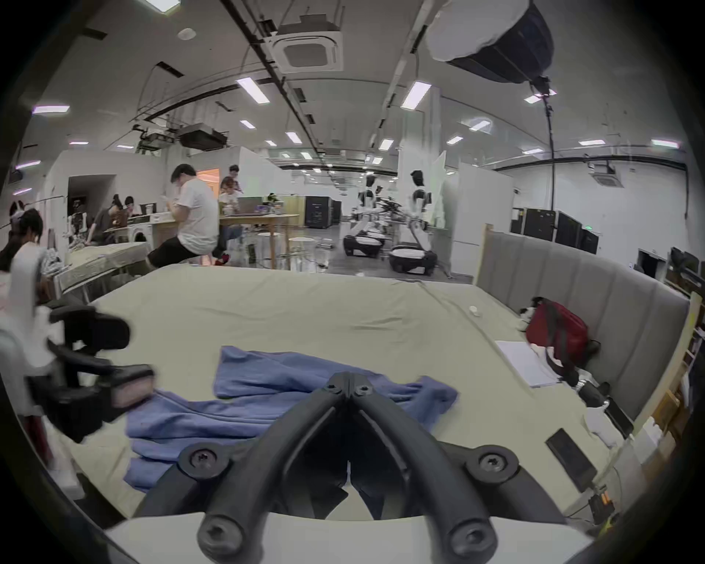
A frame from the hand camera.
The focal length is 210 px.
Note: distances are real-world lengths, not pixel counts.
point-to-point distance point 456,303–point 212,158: 8.10 meters
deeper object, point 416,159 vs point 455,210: point 416,159
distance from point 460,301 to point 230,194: 2.90 meters
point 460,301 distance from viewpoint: 0.86 meters
